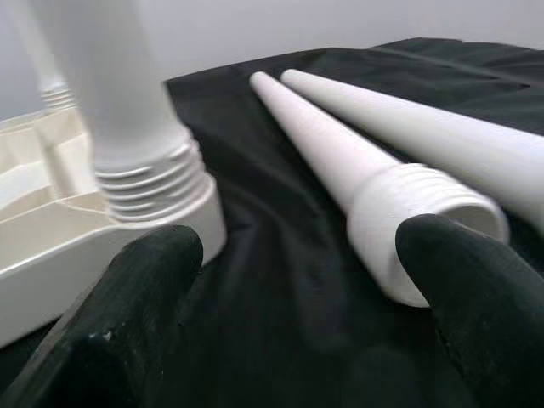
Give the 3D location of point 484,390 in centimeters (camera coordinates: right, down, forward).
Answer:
(4.0, 3.6, 6.4)

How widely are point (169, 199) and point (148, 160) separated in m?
0.022

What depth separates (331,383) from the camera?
11.9 cm

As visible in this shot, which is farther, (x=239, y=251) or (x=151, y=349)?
(x=239, y=251)

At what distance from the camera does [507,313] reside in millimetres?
61

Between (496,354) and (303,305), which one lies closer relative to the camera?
(496,354)

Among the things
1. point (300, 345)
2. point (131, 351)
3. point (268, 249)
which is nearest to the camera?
point (131, 351)

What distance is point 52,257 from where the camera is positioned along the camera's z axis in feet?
0.540

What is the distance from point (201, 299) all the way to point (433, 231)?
0.115 m

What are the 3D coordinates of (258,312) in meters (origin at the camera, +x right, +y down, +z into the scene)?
(-0.006, 0.050, 0.153)

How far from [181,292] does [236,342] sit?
72 mm

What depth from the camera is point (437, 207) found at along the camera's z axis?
11.9cm

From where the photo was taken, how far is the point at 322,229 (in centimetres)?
20.0

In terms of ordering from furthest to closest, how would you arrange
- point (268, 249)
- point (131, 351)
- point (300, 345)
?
point (268, 249) > point (300, 345) > point (131, 351)

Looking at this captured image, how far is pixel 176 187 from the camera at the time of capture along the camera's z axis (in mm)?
170

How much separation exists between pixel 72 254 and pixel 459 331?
0.168m

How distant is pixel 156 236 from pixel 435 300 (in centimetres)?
6.9

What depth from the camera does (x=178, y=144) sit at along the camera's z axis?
170 millimetres

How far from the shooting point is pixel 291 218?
0.214 m

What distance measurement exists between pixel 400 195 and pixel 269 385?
0.085 metres

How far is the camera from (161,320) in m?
0.070

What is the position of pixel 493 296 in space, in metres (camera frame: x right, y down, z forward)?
(0.042, 0.018, 0.064)

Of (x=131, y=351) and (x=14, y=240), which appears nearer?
(x=131, y=351)
